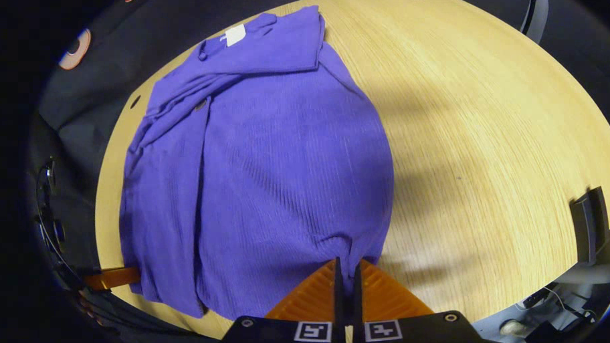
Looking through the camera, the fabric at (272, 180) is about 17.4 centimetres away.
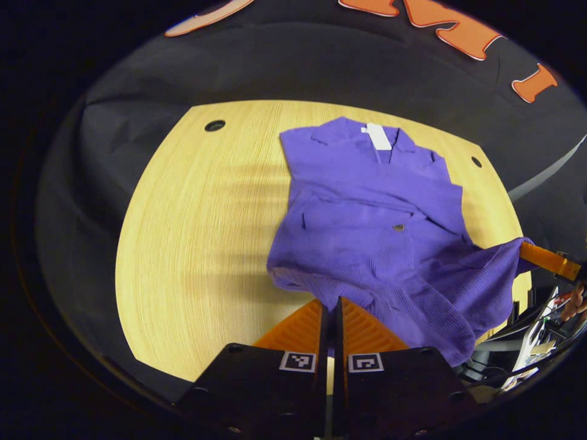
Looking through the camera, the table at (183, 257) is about 30.4 centimetres away.
